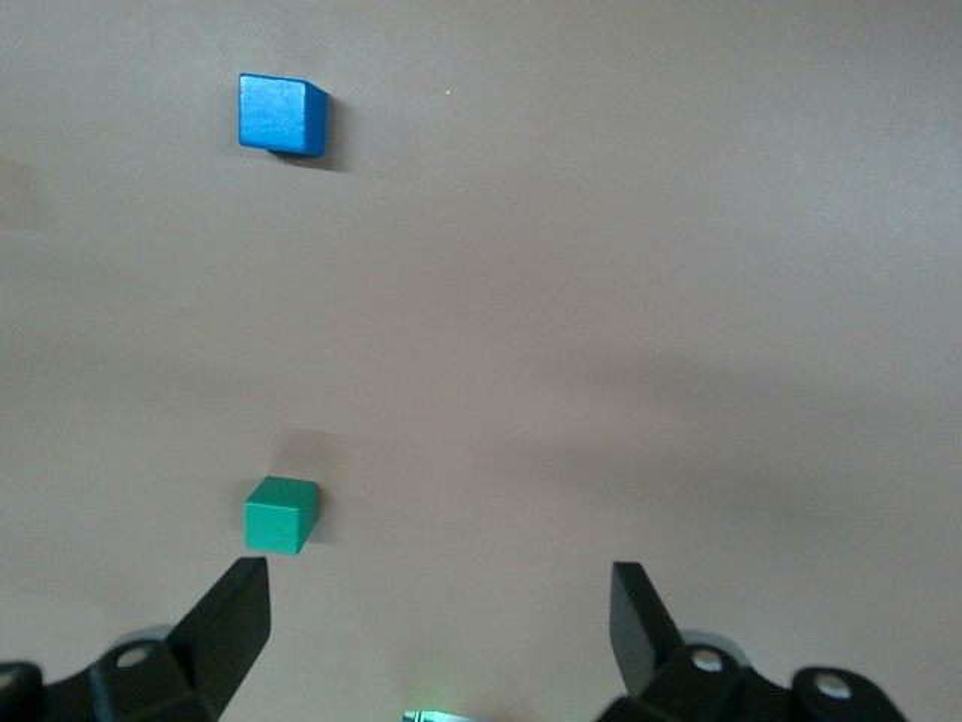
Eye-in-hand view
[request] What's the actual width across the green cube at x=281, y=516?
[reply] Maybe 7 cm.
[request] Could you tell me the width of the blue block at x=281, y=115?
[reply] The blue block at x=281, y=115: about 6 cm.
